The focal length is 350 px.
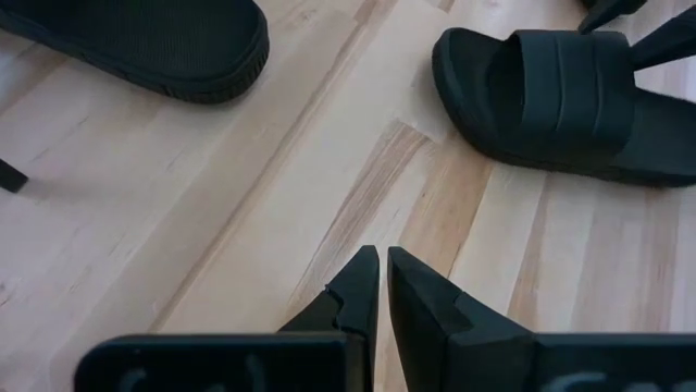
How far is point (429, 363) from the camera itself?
6.7cm

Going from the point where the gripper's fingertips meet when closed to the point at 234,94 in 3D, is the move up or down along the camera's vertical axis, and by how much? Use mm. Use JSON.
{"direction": "up", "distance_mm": 88}

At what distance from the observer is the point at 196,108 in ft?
0.738

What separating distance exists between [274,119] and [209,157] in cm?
5.0

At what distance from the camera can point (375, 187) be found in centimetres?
24.1

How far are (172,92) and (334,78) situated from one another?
0.358 feet

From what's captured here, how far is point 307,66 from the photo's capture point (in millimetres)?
256

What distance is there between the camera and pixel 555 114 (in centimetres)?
24.4

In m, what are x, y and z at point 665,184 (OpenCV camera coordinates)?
(0.267, -0.014, 0.296)

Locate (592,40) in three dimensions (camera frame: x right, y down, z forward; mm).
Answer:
(178, -118, 256)

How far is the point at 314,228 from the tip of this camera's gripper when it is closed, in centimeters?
11.6

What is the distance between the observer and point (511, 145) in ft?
0.852

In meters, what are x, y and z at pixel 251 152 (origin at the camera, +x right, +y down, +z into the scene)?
(-0.063, -0.031, 0.226)

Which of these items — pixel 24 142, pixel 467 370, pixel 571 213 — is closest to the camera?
pixel 467 370

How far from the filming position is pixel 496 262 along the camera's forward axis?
24.7 centimetres

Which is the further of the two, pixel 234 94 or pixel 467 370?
pixel 234 94

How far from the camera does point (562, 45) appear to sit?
0.257 m

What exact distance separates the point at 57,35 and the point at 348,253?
0.207 m

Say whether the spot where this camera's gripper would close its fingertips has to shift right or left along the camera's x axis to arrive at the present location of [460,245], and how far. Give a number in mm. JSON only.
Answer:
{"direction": "right", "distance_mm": 66}

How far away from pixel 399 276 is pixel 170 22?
0.213m

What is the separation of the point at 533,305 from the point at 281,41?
10.24 inches

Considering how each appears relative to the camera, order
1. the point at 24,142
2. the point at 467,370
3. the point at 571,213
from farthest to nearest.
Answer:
the point at 571,213 → the point at 24,142 → the point at 467,370

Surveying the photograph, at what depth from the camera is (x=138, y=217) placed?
19.8 cm

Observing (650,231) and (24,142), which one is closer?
(24,142)

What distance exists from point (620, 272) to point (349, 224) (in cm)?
21.9

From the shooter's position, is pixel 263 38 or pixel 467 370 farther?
pixel 263 38

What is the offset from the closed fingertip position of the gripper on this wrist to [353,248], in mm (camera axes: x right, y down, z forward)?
(-8, 11, 114)
